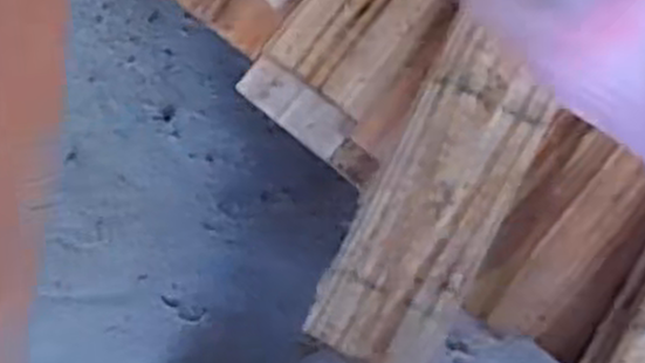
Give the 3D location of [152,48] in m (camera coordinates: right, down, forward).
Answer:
(-0.135, -0.106, 0.734)

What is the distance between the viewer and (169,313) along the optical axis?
71.5 centimetres

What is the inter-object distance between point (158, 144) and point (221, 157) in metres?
0.051

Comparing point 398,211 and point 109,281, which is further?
point 109,281

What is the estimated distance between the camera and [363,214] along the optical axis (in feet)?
1.732

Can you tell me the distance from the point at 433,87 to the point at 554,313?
0.145 meters

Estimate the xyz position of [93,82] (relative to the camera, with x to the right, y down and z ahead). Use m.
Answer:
(-0.183, -0.079, 0.730)

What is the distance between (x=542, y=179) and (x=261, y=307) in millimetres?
264

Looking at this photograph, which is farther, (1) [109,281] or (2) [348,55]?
(1) [109,281]

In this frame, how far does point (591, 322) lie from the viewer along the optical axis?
1.755 ft

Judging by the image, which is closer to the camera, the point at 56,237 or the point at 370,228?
the point at 370,228

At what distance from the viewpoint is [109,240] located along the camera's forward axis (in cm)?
71.7

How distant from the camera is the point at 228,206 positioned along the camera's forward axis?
72.2 cm

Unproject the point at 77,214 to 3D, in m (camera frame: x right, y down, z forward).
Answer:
(-0.192, 0.026, 0.717)

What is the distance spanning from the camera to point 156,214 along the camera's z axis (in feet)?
2.366

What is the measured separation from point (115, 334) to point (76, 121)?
0.172 metres

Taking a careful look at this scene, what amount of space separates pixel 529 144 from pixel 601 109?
17.4 cm

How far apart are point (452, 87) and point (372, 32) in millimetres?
58

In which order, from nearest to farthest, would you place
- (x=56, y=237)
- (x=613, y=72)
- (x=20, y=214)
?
(x=20, y=214) → (x=613, y=72) → (x=56, y=237)

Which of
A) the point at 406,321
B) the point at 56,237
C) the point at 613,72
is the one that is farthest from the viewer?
the point at 56,237

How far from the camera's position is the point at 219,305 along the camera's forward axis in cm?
71.6

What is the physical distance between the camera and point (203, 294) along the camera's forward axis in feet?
2.352

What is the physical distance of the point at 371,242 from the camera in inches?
20.65
